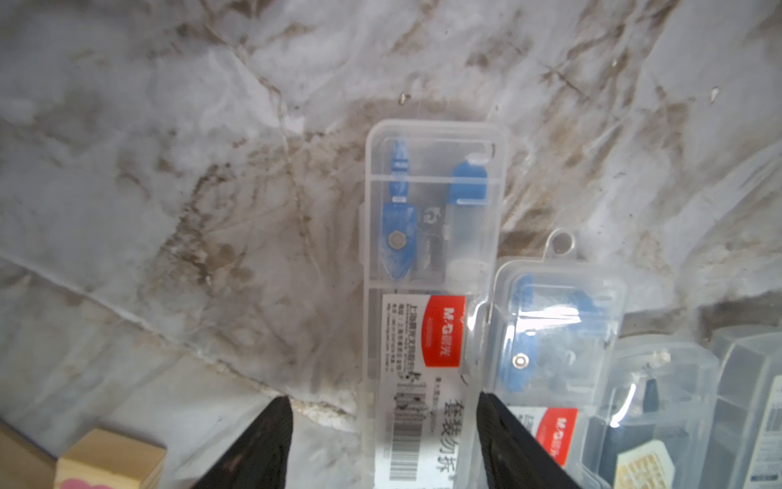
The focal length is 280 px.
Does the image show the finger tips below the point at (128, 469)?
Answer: no
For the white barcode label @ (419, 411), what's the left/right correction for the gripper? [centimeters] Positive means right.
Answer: 1.2
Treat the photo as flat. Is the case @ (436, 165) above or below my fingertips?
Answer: above
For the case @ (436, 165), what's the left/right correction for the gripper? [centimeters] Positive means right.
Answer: 1.7
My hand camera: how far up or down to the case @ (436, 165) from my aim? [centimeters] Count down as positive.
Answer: -7.1
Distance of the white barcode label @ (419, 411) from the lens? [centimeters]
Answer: 9.7
